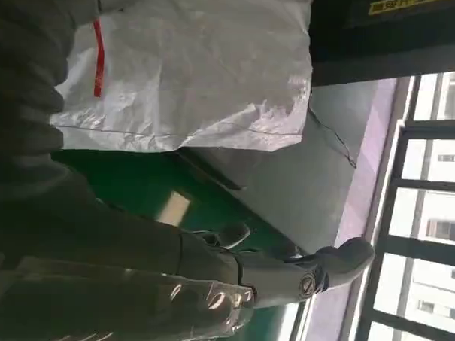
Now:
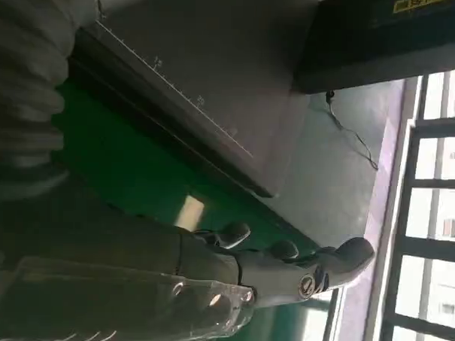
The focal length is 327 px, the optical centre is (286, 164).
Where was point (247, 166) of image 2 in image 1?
[215, 160]
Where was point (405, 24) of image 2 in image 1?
[379, 27]
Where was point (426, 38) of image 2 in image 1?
[398, 43]
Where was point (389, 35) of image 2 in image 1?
[364, 36]
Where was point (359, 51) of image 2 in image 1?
[334, 51]
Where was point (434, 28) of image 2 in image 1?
[406, 33]
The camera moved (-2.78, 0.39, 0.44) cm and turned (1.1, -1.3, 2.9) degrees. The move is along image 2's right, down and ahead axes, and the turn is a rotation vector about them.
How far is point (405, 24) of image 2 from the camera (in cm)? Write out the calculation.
In image 1: (379, 27)
Lens distortion: small
Corrected for the turn = (379, 27) rotated by (-1.1, 1.3, -2.9) degrees = (379, 29)
Parallax in x = 379 - 405 = -26 px
Pixels from centre = 379 - 286 = 93 px
Depth = (focal length * move right - pixels from centre * move ahead) / parallax = (327 * (-2.78) - 93 * 0.44) / (-26) = (-909.06 - 40.92) / (-26) = -949.98 / (-26) = 36.5 cm
